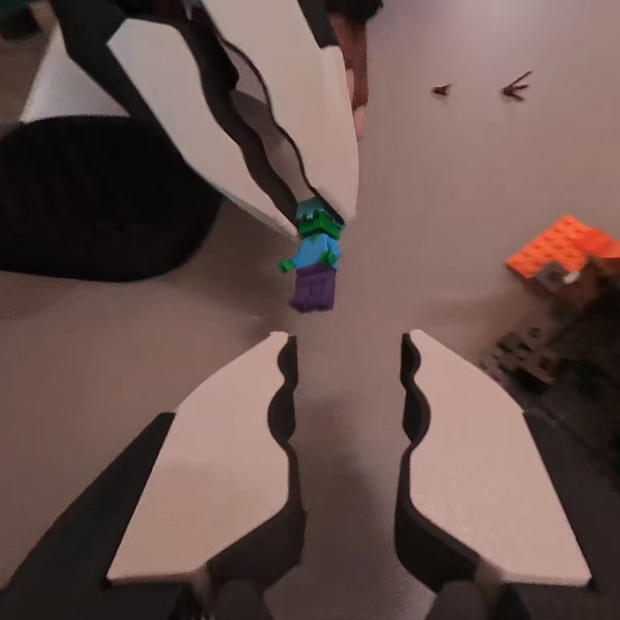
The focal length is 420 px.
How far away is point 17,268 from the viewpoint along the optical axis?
11.52 inches

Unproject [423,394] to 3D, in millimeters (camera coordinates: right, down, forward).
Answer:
(27, 20, 95)

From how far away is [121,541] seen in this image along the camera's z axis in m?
0.07

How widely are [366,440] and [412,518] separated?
0.433ft

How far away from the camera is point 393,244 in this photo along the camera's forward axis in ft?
0.82

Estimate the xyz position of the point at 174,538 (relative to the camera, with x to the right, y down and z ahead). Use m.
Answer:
(-0.021, 0.037, 0.066)

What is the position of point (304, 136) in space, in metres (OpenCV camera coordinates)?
(0.000, -0.058, 0.154)

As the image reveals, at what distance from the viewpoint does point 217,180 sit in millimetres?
175

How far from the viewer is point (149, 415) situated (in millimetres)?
224

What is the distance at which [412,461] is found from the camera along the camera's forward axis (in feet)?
0.25

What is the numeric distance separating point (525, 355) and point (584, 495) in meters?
0.14

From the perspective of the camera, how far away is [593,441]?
0.549 ft

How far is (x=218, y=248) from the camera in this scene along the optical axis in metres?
0.28

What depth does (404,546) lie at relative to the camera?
0.07 metres
